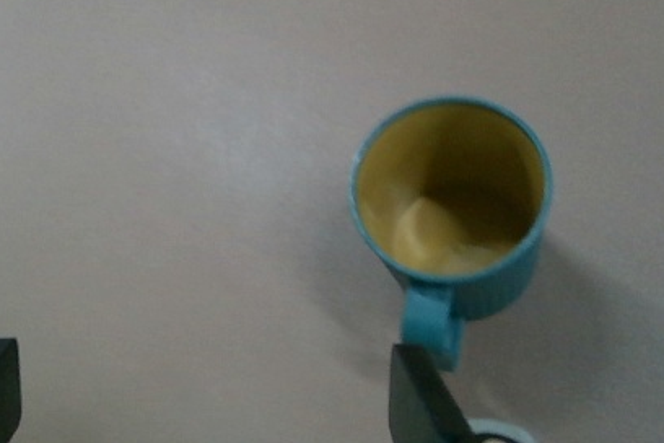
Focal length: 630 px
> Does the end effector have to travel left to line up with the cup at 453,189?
No
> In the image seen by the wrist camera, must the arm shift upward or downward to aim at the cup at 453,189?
Up, in the image.
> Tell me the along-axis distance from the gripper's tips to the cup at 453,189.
The cup at 453,189: 192 millimeters.
